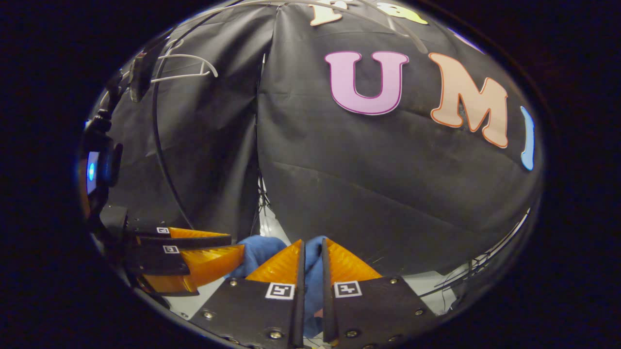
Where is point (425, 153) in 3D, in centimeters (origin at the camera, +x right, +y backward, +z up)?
(37.1, -39.7, 9.2)

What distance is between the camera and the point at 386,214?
21.61 inches

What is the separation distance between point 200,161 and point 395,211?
811 millimetres

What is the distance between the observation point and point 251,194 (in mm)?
783

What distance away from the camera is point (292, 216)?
32.08 inches

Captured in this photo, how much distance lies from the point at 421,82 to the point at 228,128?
0.746 meters

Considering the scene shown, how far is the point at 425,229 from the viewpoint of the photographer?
1.566 feet

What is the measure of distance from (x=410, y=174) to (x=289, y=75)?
0.634m

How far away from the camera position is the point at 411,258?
1.797ft

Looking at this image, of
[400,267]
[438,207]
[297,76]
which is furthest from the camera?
[400,267]

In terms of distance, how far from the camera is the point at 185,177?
46.7 centimetres

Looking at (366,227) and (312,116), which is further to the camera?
(366,227)

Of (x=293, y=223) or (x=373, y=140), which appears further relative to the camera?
(x=293, y=223)

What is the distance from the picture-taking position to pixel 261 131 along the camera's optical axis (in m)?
0.671

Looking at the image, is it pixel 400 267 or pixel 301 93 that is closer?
pixel 301 93

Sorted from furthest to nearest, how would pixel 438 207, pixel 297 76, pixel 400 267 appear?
pixel 400 267 → pixel 297 76 → pixel 438 207

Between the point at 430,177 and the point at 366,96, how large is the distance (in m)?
0.377

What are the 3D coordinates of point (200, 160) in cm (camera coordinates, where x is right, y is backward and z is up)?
(-45.2, -50.6, 8.2)

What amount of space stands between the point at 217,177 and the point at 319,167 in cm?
45.3

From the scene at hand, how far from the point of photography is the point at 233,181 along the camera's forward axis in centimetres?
66.0

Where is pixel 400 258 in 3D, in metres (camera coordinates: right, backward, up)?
(0.445, -0.581, -0.453)

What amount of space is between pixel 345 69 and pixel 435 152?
445 mm

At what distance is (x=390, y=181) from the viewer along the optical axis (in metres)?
0.500
